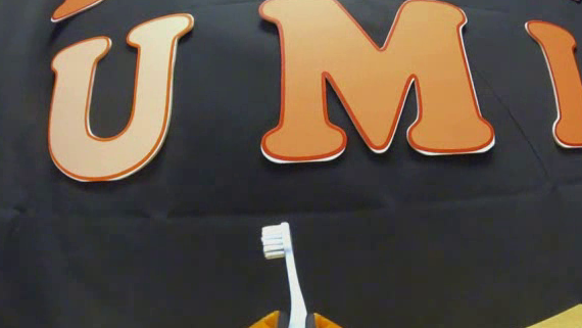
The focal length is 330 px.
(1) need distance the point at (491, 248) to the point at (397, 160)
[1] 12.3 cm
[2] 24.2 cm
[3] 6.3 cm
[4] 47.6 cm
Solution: [2] 24.2 cm
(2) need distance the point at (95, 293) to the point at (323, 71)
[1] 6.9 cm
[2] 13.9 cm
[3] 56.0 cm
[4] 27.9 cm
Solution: [3] 56.0 cm
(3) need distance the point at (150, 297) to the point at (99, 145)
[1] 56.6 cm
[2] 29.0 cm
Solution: [2] 29.0 cm
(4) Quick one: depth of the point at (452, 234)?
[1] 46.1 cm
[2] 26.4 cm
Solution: [1] 46.1 cm
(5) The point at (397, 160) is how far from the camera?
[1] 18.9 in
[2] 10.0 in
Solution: [1] 18.9 in
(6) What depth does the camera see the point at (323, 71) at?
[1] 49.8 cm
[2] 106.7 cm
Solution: [1] 49.8 cm
